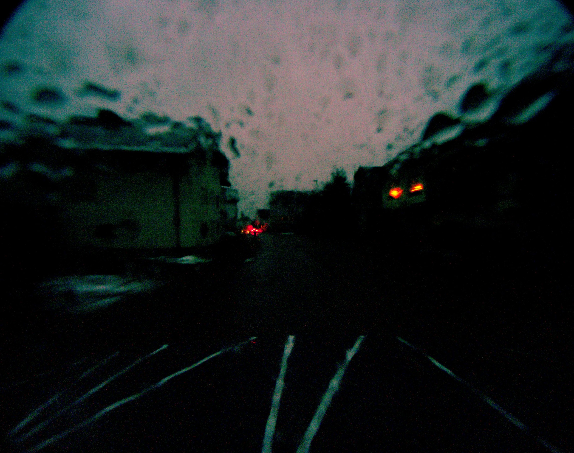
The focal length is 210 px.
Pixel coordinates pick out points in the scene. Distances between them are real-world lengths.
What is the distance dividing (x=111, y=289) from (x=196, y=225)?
7601 millimetres

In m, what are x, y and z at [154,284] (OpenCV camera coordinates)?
(-4.16, 1.82, 6.60)

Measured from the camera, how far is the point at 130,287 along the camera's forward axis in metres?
6.10

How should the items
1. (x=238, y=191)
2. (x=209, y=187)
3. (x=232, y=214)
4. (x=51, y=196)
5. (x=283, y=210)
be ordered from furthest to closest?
(x=283, y=210), (x=238, y=191), (x=232, y=214), (x=209, y=187), (x=51, y=196)

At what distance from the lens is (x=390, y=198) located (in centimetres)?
1782

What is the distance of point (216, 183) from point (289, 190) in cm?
5497

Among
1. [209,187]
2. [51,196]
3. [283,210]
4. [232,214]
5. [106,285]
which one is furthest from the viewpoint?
[283,210]

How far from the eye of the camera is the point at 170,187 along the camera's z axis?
12528 mm

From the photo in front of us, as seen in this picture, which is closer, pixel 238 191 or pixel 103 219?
pixel 103 219

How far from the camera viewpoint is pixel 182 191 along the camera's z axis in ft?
41.4

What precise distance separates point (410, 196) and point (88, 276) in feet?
57.8

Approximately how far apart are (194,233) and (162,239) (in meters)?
1.84

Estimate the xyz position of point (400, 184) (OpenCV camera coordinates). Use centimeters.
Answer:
(917, -341, 1678)

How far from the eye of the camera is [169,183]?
41.0ft

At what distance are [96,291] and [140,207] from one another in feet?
26.1

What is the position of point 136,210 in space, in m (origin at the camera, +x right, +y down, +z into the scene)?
(-8.69, -0.90, 12.34)

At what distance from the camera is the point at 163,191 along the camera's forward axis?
492 inches

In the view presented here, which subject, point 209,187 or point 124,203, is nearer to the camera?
point 124,203

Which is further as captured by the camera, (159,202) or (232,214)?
(232,214)

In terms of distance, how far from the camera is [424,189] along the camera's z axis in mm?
13188

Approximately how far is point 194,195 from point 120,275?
254 inches

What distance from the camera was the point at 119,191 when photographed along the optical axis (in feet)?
40.1

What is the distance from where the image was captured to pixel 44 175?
38.5ft
